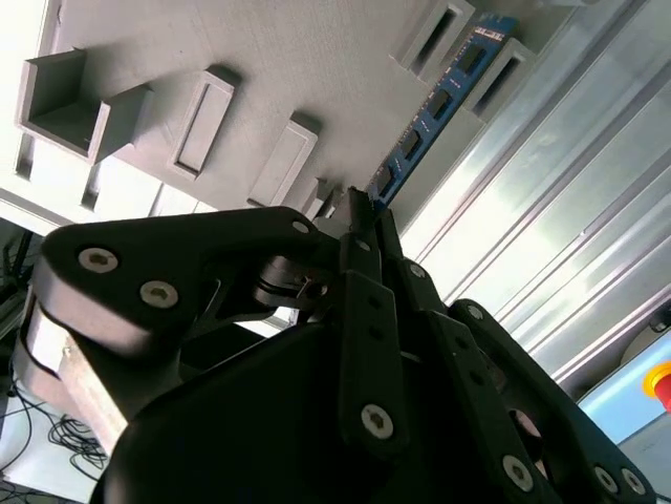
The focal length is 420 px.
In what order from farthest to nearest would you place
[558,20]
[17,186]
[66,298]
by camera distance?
[17,186]
[558,20]
[66,298]

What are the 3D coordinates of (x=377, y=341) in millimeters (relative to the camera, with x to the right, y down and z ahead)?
(9, 18, 82)

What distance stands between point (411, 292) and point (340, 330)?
0.038 meters

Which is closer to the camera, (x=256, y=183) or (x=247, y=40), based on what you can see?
(x=247, y=40)

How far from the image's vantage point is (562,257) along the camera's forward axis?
0.871 feet

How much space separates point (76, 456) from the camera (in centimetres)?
163.8

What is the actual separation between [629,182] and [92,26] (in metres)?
0.299

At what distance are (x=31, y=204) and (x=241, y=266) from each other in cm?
23.6

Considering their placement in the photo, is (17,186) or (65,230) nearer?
(65,230)

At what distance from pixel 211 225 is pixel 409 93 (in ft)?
0.497

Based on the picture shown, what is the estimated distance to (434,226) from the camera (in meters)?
0.257

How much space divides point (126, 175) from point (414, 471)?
24.0 cm

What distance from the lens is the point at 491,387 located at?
8.4 centimetres

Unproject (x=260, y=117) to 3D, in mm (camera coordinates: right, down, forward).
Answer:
(-39, -70, 220)

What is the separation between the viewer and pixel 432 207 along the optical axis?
0.822 ft

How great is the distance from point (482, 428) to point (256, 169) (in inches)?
7.61

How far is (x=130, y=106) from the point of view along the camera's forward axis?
0.672 feet

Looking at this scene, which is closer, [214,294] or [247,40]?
[214,294]

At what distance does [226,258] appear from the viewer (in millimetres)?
94

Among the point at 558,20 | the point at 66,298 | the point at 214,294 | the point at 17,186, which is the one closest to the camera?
the point at 66,298

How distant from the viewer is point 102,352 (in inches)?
2.72

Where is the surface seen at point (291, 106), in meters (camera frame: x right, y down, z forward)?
(-0.022, -0.074, 0.216)

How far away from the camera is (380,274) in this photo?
0.114m
